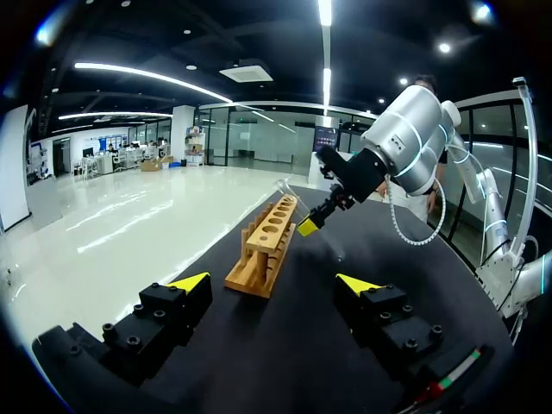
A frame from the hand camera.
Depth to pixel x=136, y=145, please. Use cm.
It's about 509.7 centimeters away.
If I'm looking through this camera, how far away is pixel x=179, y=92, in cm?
About 410.9 centimeters.
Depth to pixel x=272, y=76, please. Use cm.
Depth: 359.4 centimeters.
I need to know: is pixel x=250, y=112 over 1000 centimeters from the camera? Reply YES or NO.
NO.
